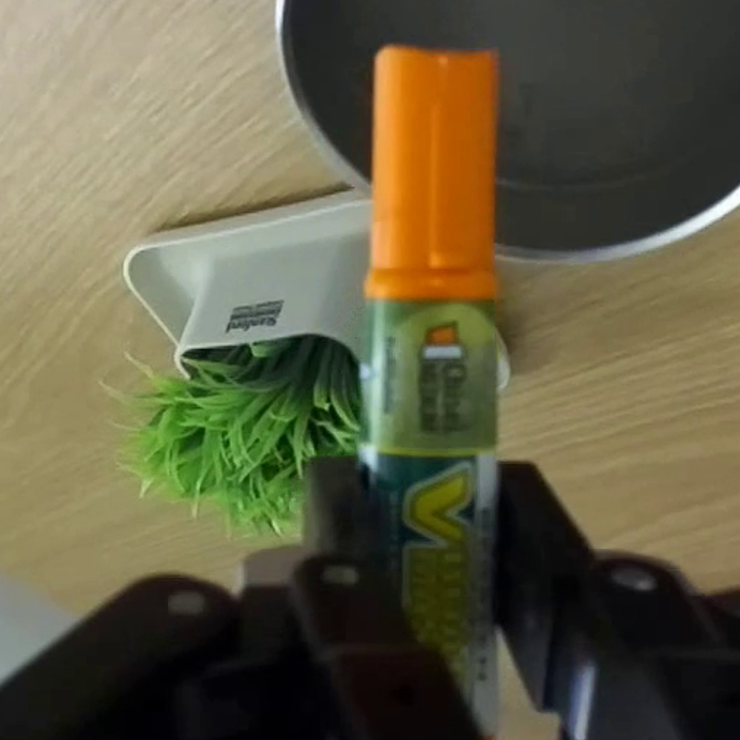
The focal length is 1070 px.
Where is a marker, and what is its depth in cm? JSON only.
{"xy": [429, 372], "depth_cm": 15.0}
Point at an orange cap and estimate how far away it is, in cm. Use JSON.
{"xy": [435, 85], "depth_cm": 15.0}
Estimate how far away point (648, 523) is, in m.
0.498
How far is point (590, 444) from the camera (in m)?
0.463
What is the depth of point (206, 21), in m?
0.350
